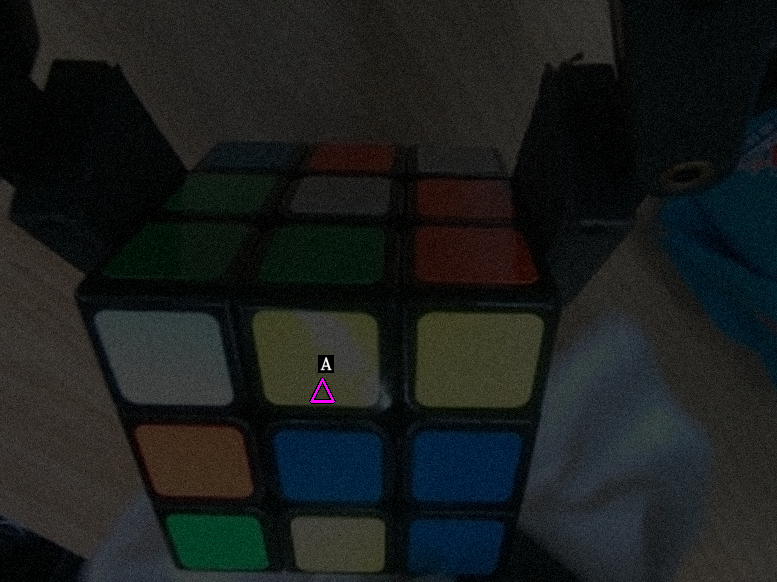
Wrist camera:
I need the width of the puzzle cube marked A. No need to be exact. 49 mm.
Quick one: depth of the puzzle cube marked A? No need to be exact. 61 mm.
